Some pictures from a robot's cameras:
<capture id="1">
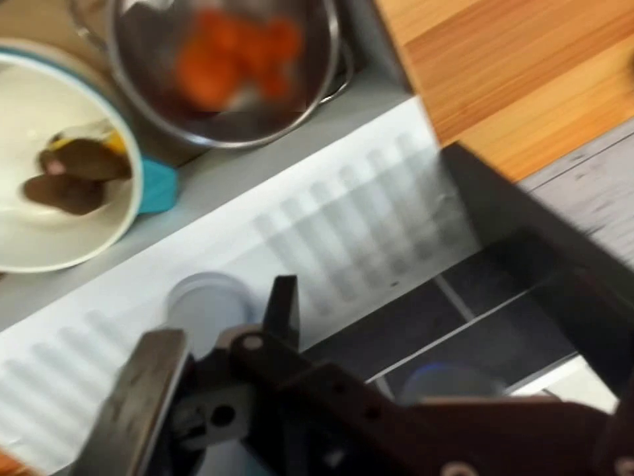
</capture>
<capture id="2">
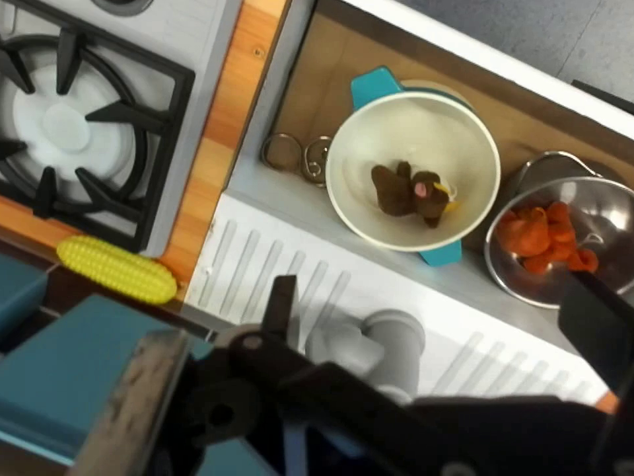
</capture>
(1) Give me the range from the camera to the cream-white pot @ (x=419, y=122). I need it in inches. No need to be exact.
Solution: 15 inches
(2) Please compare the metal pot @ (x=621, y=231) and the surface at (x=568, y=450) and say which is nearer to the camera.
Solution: the surface at (x=568, y=450)
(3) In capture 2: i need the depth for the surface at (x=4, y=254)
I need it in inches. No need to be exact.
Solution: 15 inches
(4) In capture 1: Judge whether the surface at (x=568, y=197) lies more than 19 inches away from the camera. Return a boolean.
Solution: false
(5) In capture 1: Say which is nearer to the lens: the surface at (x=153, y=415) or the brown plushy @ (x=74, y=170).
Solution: the surface at (x=153, y=415)
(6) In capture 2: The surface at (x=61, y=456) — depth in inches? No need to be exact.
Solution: 9 inches
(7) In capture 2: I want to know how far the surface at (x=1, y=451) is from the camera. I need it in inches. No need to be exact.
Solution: 12 inches
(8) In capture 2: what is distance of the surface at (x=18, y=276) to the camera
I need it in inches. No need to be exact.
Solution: 13 inches
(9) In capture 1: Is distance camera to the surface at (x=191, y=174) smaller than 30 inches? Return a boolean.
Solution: true
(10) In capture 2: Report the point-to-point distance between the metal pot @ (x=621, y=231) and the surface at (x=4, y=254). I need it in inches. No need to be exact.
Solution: 18 inches
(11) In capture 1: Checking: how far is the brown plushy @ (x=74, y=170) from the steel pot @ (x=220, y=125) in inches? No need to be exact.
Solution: 3 inches
